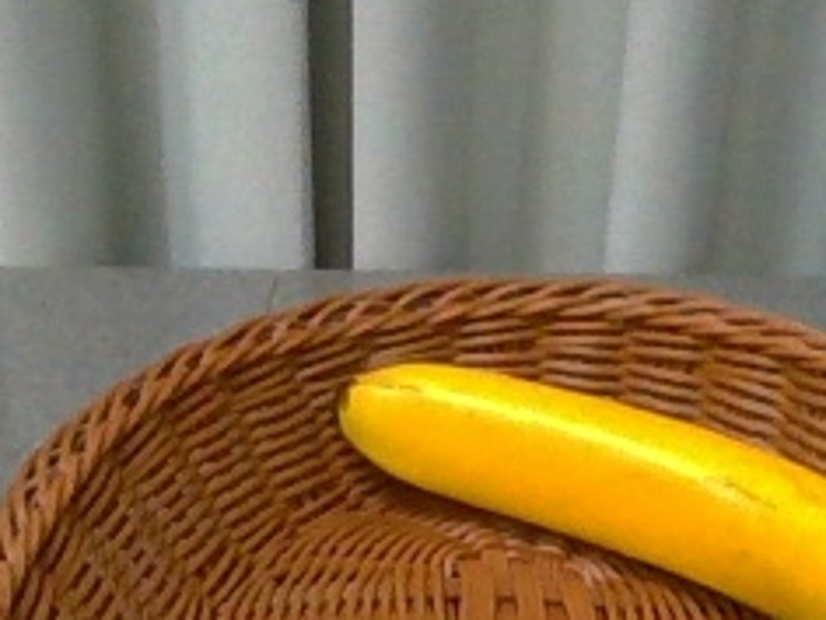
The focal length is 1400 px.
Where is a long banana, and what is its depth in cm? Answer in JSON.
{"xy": [645, 485], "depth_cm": 37.2}
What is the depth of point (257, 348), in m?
0.403
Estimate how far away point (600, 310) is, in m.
0.429
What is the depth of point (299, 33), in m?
0.591
